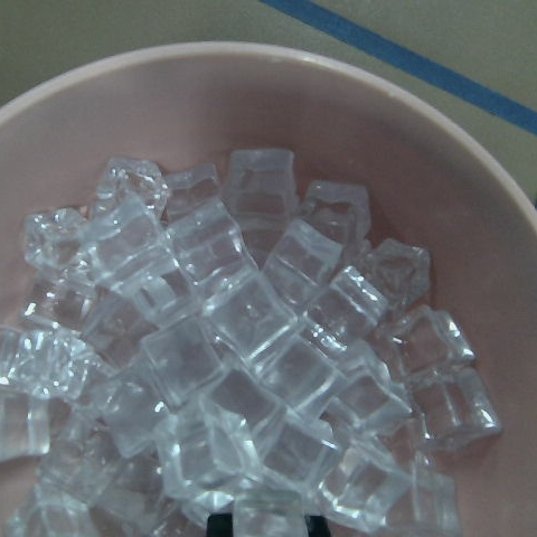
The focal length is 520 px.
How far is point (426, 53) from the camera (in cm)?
23.8
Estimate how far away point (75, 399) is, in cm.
17.4
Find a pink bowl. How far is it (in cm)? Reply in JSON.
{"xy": [175, 105], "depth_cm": 15.6}
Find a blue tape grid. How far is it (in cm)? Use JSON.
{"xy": [384, 53], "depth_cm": 23.7}
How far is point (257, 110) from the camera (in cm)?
16.1
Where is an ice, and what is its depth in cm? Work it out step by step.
Position in the image: (1, 425)
Edge pixels: (3, 393), (3, 460)
Size in pixels = 460 − 393 = 67 px
True size ≈ 2.3 cm
Depth = focal length × true size / size in pixels = 520 × 2.3 / 67 = 17.9 cm
